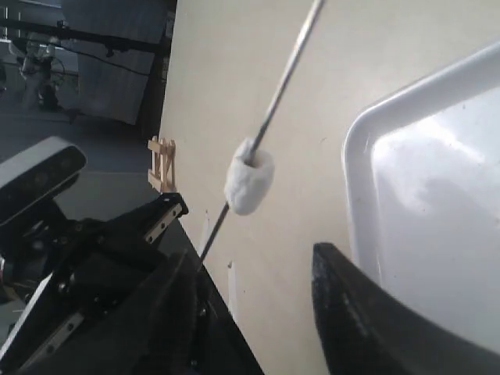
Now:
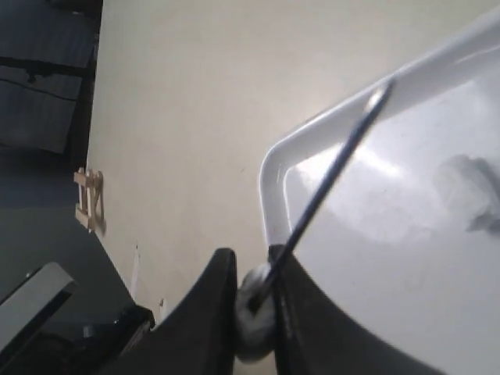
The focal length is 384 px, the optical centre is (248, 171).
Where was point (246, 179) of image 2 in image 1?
[328, 149]
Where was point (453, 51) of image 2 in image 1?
out of view
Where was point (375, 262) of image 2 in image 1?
[476, 236]
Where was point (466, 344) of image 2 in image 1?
out of view
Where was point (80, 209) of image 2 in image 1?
[153, 174]
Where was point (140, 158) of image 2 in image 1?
[214, 129]
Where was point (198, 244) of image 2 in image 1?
[271, 212]
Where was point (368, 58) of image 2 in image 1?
[484, 17]
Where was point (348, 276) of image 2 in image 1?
[442, 251]
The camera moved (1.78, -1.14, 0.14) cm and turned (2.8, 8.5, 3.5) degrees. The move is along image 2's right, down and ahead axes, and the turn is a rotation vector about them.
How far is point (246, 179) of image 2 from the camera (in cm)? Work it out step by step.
Match in image 1: (328, 149)
Lens distortion: small
Corrected for the turn = (328, 149) rotated by (-2.8, -8.5, -3.5) degrees = (269, 165)
Disparity in x = 269 - 246 = 23 px
Pixels from centre = 269 - 248 = 21 px
Depth = (focal length * move right - pixels from centre * move ahead) / disparity = (384 * 1.78 - 21 * 0.14) / 23 = (683.52 - 2.94) / 23 = 680.58 / 23 = 29.6 cm
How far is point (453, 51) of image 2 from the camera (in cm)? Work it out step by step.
Match in image 1: out of view, so can't triangulate
Depth by eye ≈ 16.7 cm
